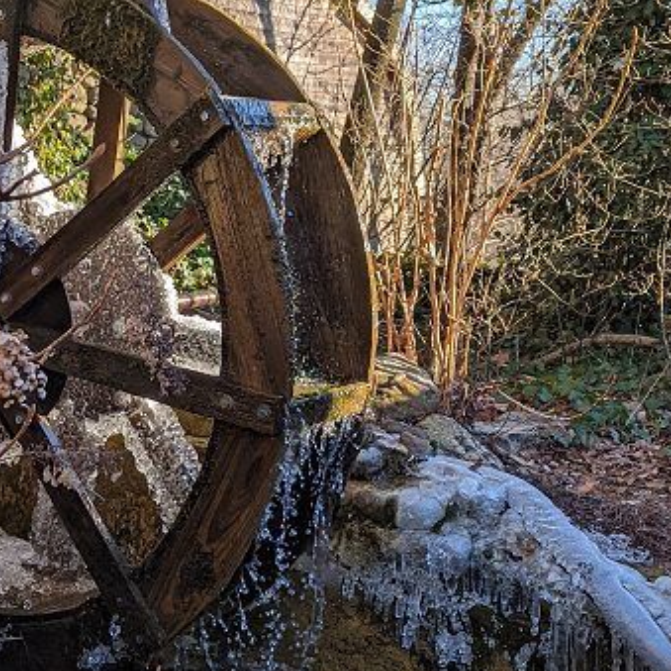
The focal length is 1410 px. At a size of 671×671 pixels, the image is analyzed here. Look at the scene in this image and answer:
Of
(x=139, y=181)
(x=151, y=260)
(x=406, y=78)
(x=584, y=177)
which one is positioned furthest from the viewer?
(x=584, y=177)

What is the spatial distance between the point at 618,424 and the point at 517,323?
1.42m

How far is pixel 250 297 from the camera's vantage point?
4.64 meters

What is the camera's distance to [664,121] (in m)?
8.22

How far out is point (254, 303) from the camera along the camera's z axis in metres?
4.64

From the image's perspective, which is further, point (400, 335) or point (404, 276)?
point (404, 276)

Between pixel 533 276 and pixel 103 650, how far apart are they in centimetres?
406

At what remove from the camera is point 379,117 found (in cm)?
730

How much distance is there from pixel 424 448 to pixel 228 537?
1116 mm

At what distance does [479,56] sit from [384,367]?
159cm

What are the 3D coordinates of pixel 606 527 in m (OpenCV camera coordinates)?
(1.04, 0.74, 5.65)

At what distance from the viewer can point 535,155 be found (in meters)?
8.23

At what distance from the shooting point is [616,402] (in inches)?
298

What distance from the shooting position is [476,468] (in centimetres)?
552

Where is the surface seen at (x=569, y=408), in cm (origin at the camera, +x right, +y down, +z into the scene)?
(123, 39, 770)

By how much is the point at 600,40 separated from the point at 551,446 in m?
2.82

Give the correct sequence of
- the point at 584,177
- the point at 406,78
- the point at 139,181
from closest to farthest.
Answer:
the point at 139,181 < the point at 406,78 < the point at 584,177

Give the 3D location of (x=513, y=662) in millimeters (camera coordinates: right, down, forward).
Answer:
(591, 1097, 4869)

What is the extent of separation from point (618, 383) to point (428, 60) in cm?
205

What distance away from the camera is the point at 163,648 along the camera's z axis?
4.79 meters

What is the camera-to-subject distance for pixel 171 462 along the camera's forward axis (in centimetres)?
566

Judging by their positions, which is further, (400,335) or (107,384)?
(400,335)

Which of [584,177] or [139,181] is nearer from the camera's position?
[139,181]
